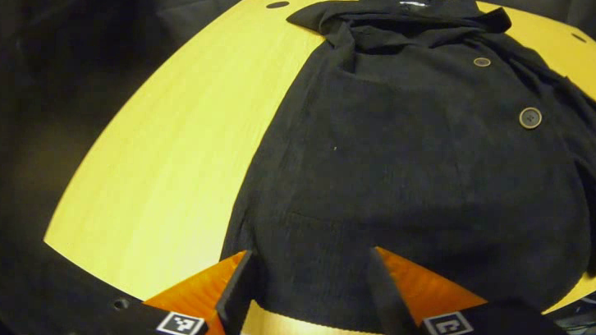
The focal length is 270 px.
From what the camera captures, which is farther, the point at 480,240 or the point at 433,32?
the point at 433,32

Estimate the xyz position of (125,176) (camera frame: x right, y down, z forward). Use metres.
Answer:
(-0.161, 0.013, 0.204)

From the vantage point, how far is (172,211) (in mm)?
177

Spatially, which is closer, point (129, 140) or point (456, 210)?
point (456, 210)

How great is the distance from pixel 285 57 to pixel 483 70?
0.764ft

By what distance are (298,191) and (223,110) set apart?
13.1 centimetres

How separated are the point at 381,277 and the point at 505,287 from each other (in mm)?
83

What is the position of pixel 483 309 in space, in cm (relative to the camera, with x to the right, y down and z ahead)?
(6.4, 6.1, 6.2)

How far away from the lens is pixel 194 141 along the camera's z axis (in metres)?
0.220

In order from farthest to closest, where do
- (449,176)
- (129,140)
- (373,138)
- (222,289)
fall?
(129,140)
(373,138)
(449,176)
(222,289)

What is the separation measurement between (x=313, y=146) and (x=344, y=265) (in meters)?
0.098

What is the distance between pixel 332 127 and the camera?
197 mm

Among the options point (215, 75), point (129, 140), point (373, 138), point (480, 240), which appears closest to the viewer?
point (480, 240)

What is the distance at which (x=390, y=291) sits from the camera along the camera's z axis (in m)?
0.097

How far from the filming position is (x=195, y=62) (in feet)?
1.067

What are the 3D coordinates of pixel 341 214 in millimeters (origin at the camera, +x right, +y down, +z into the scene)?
(26, 33, 154)

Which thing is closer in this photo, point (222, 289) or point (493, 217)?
point (222, 289)

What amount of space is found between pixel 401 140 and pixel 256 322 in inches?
6.66

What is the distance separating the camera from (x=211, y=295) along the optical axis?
3.72 inches

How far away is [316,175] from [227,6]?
0.865 metres

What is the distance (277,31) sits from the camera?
0.352 meters

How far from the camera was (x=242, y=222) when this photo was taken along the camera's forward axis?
161mm

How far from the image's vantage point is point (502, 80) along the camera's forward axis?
0.195 m
